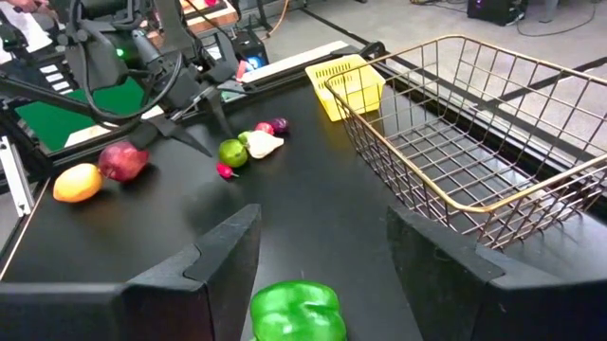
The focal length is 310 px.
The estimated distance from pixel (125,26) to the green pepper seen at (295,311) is 38.6 cm.
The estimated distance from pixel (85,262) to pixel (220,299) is 46.5 cm.
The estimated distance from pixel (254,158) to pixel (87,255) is 28.1 cm.
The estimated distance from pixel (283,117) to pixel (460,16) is 310.9 cm.
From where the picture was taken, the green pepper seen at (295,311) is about 24.1 cm away.
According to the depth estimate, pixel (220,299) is 6.8 cm from the camera.
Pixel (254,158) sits 52.9 cm from the camera.
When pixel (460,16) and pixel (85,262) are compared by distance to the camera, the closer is pixel (85,262).
